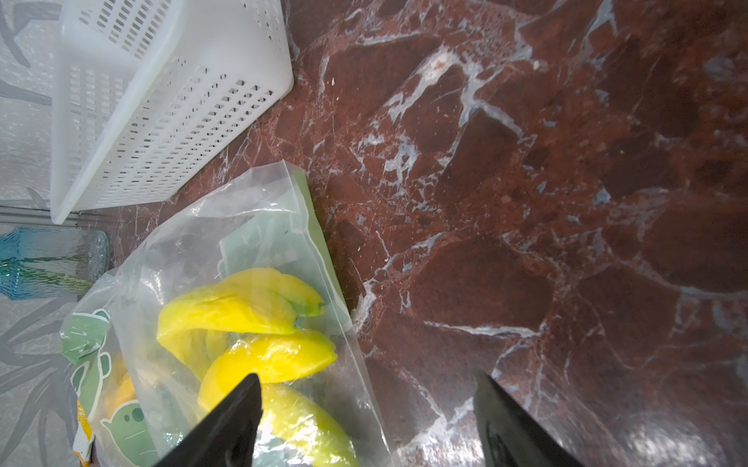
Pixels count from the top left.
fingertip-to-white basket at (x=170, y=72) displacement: 123 millimeters left, 100 millimeters up and 124 millimeters forward
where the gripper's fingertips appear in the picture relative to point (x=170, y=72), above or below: below
